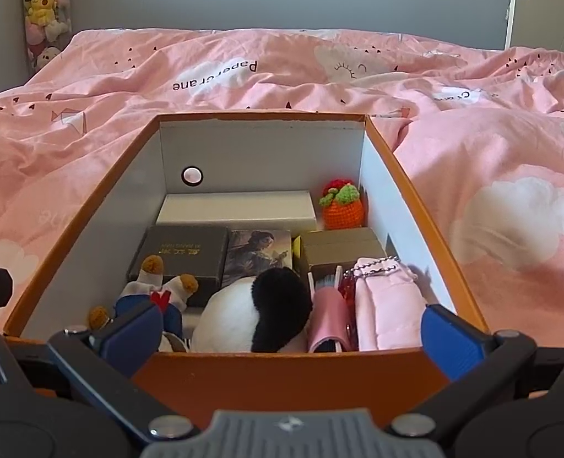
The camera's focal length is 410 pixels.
Give me the range from the camera to the picture card @ column 259, row 250. Tell me briefly.
Roughly 35.9 cm.
Given 50 cm, is the pink pouch @ column 383, row 295 nearer the camera than that? Return a boolean.
true
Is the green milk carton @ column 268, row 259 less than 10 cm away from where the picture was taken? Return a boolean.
I don't see any green milk carton in this image.
Which has the larger depth value, the surface at column 83, row 213 or the surface at column 64, row 24? Tell me briefly.
the surface at column 64, row 24
Point to a dark box, then give the depth in centimetres.
column 184, row 250, 34.2 cm
Where in the image can you see the white flat box?
column 237, row 207
